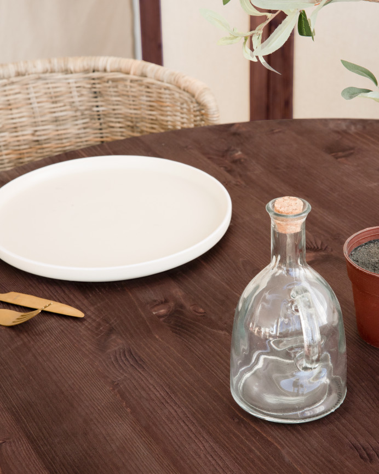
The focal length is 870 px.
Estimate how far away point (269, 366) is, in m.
0.694
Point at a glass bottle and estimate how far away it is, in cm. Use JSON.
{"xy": [287, 331], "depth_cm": 67.9}
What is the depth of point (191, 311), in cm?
83.2
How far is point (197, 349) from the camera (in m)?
0.778
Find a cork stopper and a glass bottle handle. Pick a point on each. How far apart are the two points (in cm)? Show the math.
Cork stopper: at (288, 210), depth ≈ 64.9 cm
Glass bottle handle: at (307, 329), depth ≈ 67.5 cm
Difference across the image ≈ 9.3 cm
Depth difference = 67.5 − 64.9 = 2.6 cm
Distance = √(difference across the image² + depth difference²) = √(9.3² + 2.6²) = 9.7 cm
